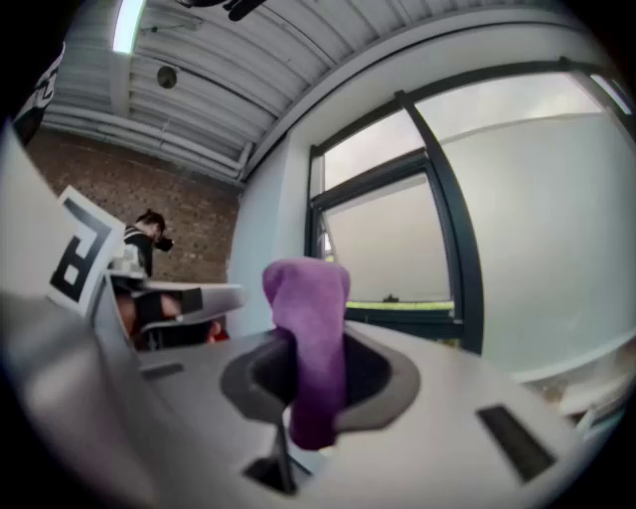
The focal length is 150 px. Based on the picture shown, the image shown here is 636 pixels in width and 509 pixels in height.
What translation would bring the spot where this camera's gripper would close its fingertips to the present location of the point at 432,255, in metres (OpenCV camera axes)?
(0.631, -0.031, 0.618)

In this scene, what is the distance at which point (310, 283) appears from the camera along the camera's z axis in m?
0.097

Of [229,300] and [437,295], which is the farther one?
[437,295]

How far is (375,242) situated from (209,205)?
6.073 ft

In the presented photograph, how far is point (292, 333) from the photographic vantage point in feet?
0.300

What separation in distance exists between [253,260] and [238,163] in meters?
1.201

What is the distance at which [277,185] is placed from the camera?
40.69 inches

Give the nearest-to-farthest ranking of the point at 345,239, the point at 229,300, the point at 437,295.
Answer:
the point at 229,300 → the point at 437,295 → the point at 345,239

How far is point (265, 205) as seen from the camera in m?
1.114

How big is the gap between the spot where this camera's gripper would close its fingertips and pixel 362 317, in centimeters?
66.8

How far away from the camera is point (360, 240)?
1020 mm

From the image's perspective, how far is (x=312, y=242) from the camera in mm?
1050

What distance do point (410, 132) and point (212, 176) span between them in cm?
213.8

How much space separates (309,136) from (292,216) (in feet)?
2.834

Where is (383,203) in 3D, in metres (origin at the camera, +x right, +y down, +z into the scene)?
(0.384, -0.301, 0.864)

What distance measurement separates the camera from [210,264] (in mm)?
1458

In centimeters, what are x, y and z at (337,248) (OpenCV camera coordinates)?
(12.9, -3.1, 116.4)

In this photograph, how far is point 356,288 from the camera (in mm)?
1106

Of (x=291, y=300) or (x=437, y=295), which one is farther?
(x=437, y=295)

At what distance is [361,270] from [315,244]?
0.380 metres

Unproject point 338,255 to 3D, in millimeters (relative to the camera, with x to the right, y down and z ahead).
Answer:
(137, 32, 1169)

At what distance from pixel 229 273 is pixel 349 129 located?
1951 mm

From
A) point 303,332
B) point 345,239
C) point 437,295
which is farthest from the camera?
point 345,239

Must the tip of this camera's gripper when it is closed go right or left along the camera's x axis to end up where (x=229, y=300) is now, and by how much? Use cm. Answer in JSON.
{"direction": "left", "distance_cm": 9.0}

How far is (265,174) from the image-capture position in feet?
4.348

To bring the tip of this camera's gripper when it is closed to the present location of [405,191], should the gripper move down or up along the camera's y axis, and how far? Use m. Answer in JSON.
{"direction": "up", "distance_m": 0.401}

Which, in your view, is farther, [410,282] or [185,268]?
[185,268]
